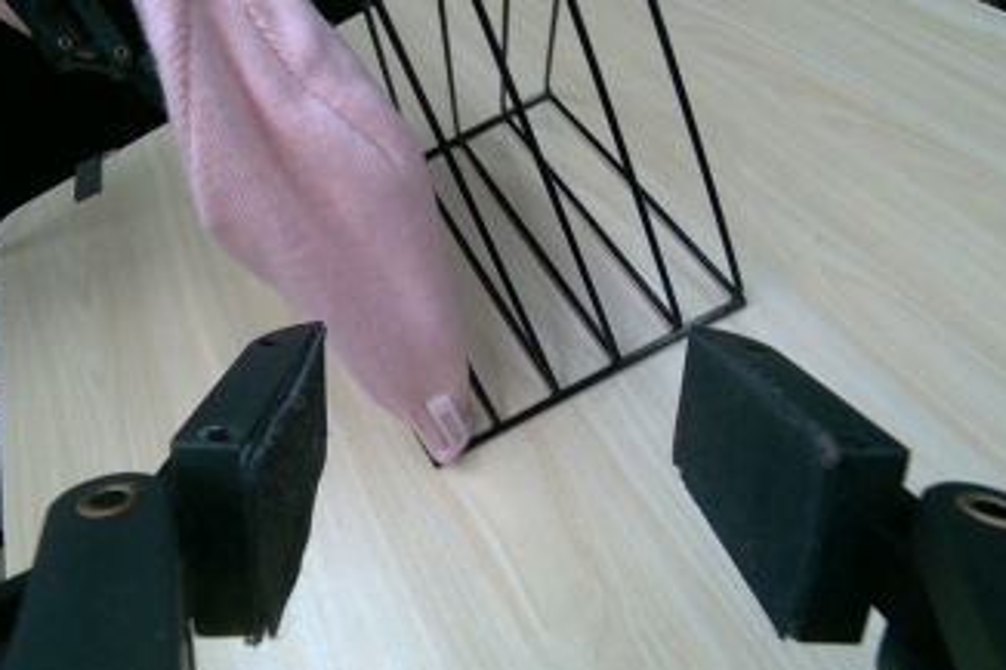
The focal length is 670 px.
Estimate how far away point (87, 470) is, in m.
0.360
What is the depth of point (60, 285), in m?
0.451
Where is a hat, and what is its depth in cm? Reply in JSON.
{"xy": [310, 214], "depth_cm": 21.2}
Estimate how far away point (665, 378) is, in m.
0.299
